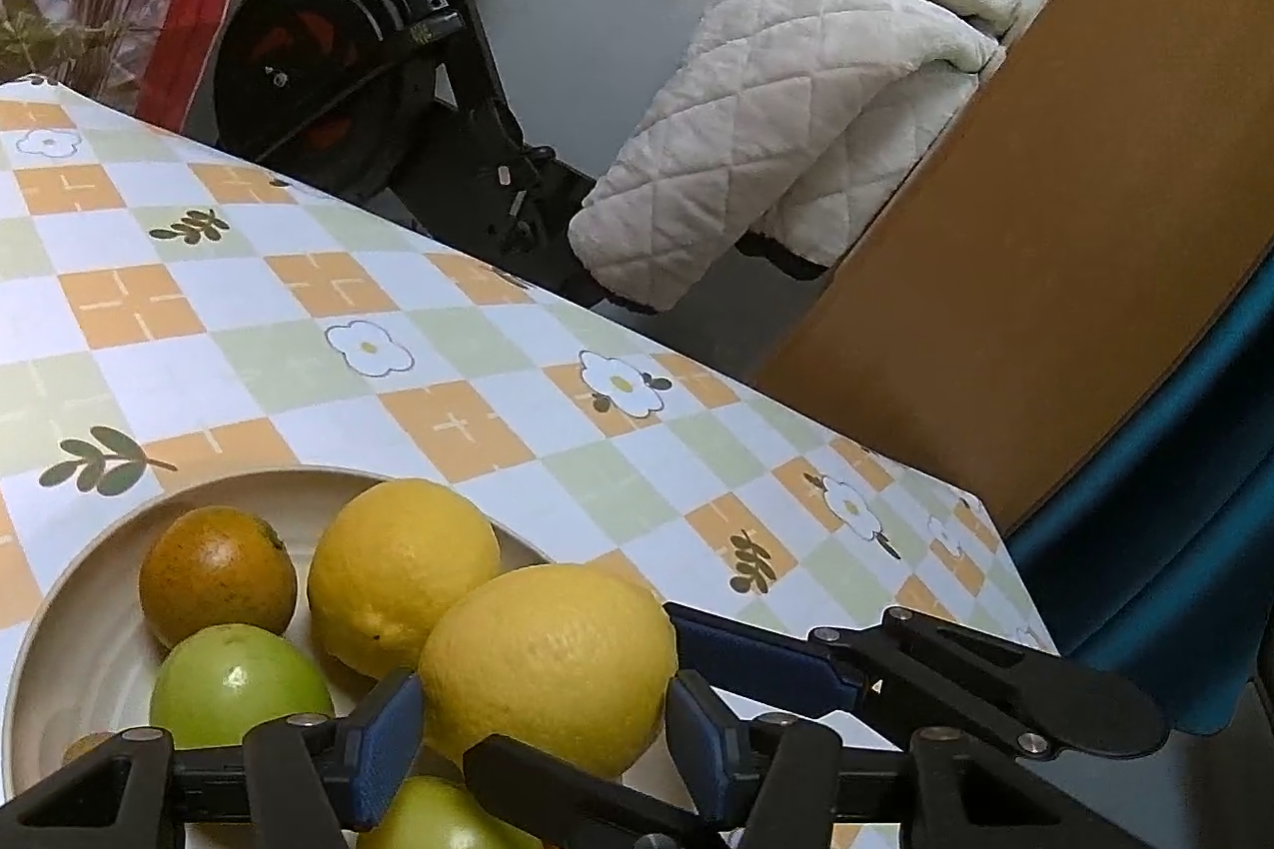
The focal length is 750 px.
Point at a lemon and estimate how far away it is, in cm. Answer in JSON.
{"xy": [406, 547], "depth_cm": 19.2}
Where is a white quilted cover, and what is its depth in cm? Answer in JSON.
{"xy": [821, 79], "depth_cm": 64.4}
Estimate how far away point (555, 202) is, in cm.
94.8
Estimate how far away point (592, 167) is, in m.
1.252
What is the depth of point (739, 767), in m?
0.104
